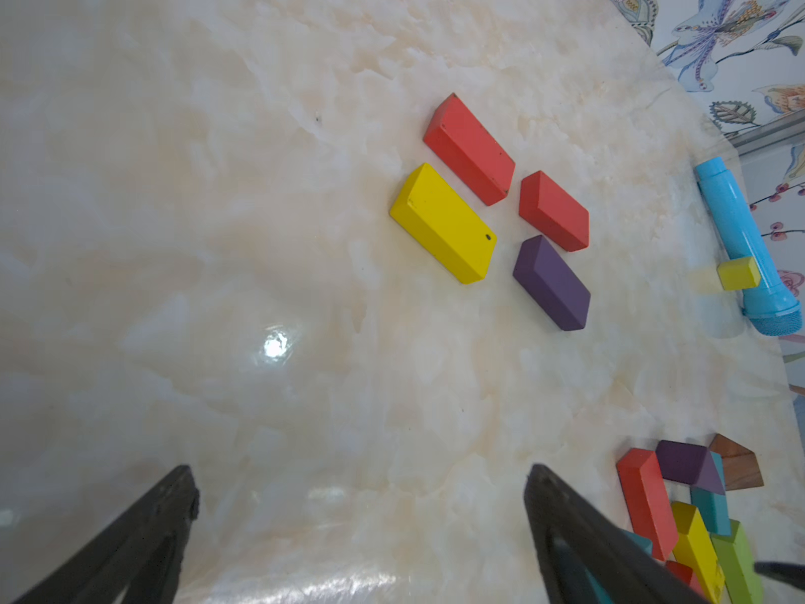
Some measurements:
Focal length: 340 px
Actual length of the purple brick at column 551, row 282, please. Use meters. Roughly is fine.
0.07 meters.
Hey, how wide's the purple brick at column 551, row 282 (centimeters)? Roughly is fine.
3 centimeters.
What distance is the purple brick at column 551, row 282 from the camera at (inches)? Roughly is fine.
8 inches.
